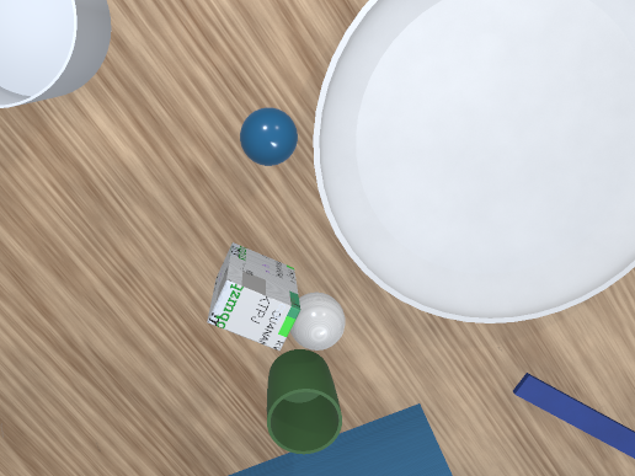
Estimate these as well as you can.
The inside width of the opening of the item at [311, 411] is 2 in.
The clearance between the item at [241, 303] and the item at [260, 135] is 3 in.
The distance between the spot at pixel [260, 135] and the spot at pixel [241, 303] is 4 in.
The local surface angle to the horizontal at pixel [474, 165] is 0 degrees.
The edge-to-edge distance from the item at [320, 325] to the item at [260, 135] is 4 in.
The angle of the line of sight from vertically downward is 19 degrees.
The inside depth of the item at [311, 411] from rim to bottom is 2 in.
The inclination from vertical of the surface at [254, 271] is 0 degrees.
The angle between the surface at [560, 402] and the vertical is 89 degrees.
